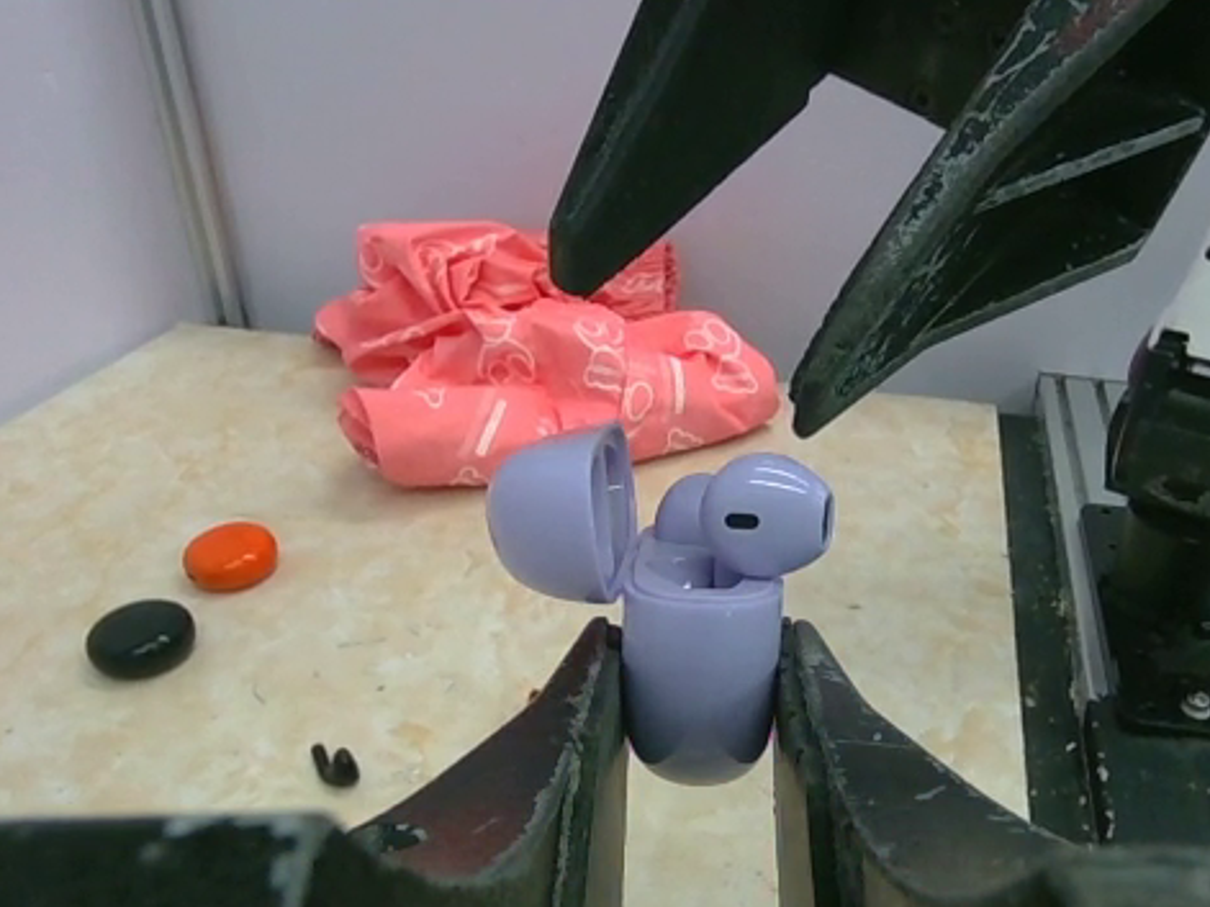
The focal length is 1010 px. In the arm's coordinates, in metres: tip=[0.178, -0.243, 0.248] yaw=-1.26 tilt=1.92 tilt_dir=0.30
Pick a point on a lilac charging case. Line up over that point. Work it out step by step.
Lilac charging case: at (700, 638)
Spot straight below the gripper: (705, 647)
Error right in the picture: about 0.000 m
Error up in the picture: about -0.025 m
Picture right, in the arm's axes = (cos(yaw), sin(yaw)) = (cos(-1.26), sin(-1.26)) = (0.306, -0.952)
Picture up, in the arm's axes = (-sin(yaw), cos(yaw)) = (0.952, 0.306)
Move = error right * picture right + error up * picture up = 0.000 * (0.306, -0.952) + (-0.025) * (0.952, 0.306) = (-0.024, -0.008) m
New position = tip + move = (0.178, -0.243) + (-0.024, -0.008) = (0.154, -0.251) m
Distance to move = sqrt((-0.024)^2 + (-0.008)^2) = 0.025 m
Already lined up (within 0.02 m)? 0.025 >= 0.02, so no
